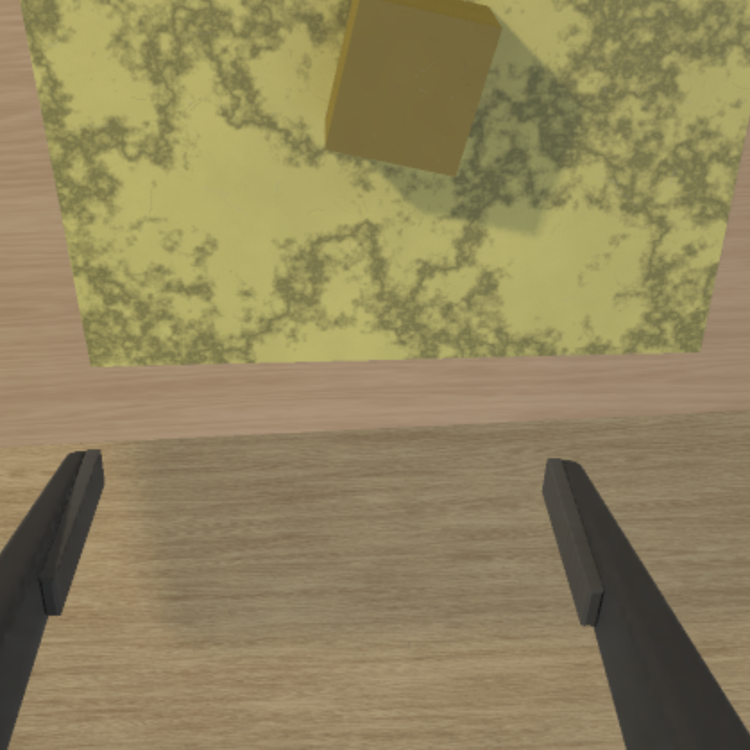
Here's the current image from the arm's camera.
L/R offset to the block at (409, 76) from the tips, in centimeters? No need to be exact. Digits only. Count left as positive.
-3
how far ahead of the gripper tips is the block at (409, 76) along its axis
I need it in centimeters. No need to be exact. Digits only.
24
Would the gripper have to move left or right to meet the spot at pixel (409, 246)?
right
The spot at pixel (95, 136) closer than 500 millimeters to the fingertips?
Yes.
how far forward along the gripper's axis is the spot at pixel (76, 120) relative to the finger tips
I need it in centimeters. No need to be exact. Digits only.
28
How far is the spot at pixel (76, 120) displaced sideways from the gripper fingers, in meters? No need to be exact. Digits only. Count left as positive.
0.11
